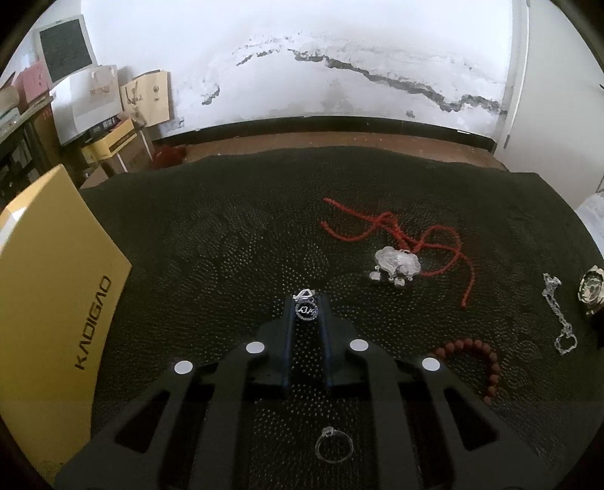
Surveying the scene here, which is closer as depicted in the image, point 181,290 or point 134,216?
point 181,290

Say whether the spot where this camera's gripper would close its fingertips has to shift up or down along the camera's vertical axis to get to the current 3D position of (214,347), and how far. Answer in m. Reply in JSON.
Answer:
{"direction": "down", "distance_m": 0.027}

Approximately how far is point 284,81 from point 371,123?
0.586m

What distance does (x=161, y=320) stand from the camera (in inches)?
5.21

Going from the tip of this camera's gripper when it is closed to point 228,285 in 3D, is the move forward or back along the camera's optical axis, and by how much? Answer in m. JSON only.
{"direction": "forward", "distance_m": 0.020}

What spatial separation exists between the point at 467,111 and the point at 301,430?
1.795 meters

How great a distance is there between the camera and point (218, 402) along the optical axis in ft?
0.174

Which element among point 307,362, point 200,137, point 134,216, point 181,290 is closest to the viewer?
point 307,362

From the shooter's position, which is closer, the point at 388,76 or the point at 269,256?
the point at 269,256

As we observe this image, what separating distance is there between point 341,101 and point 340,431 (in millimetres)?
1447

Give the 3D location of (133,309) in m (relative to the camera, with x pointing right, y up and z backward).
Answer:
(-0.129, -0.050, -0.137)

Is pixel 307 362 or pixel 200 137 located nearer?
pixel 307 362

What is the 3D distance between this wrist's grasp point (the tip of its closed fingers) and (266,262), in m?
0.045

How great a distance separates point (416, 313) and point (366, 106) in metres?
1.403

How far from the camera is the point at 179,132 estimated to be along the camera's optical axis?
1.278 m

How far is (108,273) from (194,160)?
1289mm

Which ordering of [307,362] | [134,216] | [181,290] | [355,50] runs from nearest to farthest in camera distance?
1. [307,362]
2. [181,290]
3. [134,216]
4. [355,50]

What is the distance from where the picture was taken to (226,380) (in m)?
0.063

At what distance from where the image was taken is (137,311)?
0.136 m

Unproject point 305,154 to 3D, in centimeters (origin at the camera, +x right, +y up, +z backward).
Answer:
(0.4, 10.5, -25.6)

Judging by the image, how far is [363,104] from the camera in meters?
1.173

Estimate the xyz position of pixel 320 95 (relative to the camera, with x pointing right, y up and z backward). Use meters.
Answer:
(0.106, 0.867, -1.143)

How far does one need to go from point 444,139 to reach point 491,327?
1.636 meters

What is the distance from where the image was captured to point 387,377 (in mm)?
62

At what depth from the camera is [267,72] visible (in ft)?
3.386

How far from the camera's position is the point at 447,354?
10.7 centimetres

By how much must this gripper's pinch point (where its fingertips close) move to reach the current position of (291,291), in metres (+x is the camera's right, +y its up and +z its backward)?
(-0.007, 0.005, -0.015)
